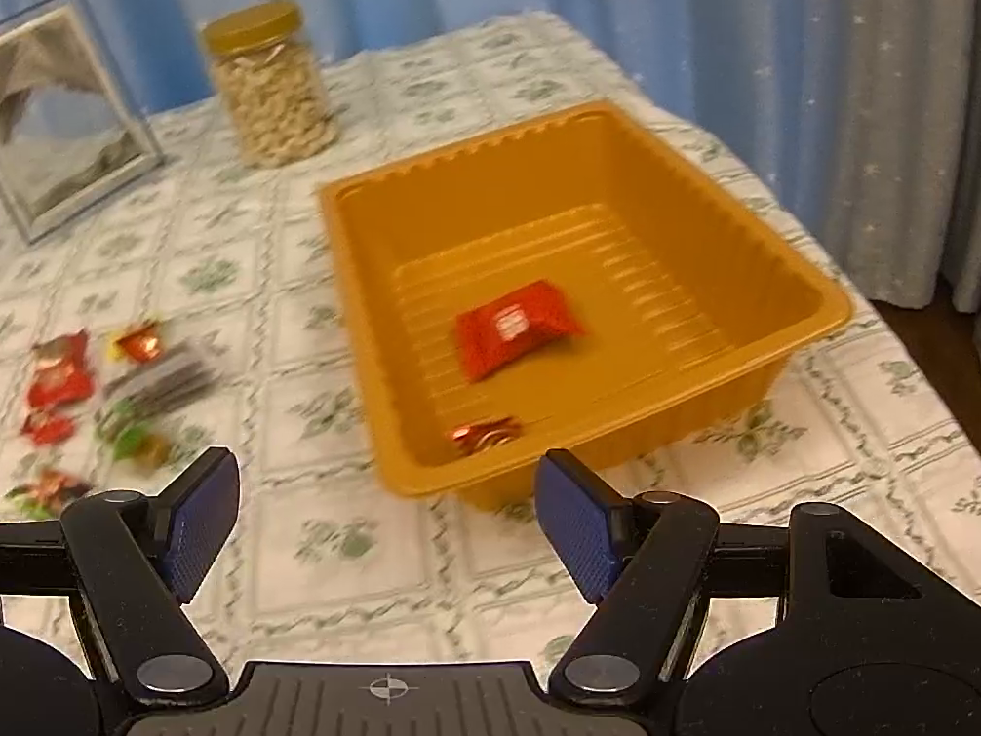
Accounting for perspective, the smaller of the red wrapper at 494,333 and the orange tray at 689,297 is the red wrapper.
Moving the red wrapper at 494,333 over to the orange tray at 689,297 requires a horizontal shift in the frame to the right.
